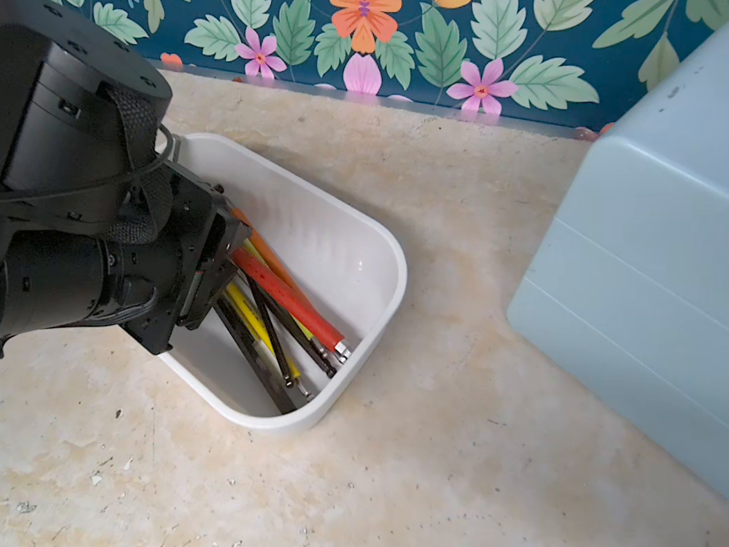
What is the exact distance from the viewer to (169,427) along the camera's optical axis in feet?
1.035

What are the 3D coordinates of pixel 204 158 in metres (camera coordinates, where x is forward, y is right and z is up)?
(0.389, -0.138, 0.092)

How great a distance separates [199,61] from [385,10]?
0.762 feet

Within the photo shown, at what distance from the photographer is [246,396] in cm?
33.0

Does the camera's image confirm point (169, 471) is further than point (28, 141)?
Yes

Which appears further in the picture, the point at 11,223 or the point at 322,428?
the point at 322,428

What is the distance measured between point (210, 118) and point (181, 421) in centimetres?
31.7

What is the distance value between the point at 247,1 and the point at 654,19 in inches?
13.92

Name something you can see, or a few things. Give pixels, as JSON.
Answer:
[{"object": "box", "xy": [381, 284]}]

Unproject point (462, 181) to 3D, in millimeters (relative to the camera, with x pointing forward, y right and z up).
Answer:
(454, 80, 73)

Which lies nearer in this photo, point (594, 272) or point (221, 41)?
point (594, 272)

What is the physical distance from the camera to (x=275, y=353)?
13.37 inches

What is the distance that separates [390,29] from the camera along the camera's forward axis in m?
0.483

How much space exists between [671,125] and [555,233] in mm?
68

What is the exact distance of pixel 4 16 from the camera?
4.74 inches

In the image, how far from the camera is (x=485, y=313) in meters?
0.380

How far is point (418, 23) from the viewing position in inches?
18.65

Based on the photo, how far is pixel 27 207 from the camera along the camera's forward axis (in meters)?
0.132
